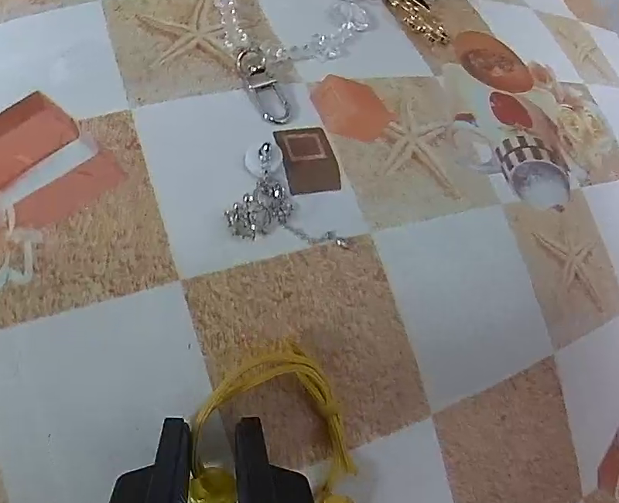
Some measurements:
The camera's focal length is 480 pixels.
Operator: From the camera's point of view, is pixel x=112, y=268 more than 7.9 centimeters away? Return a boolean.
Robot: true
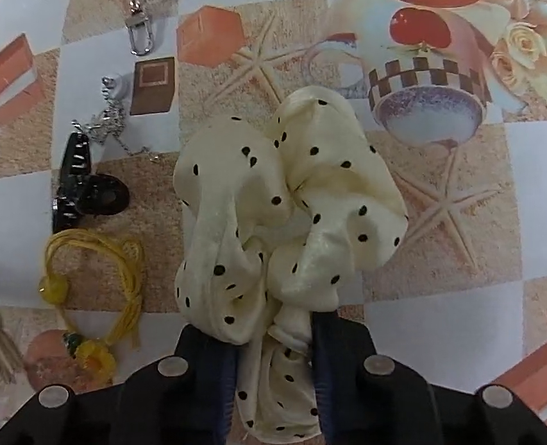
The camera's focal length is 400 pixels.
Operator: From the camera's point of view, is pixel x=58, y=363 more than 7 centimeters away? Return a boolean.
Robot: true
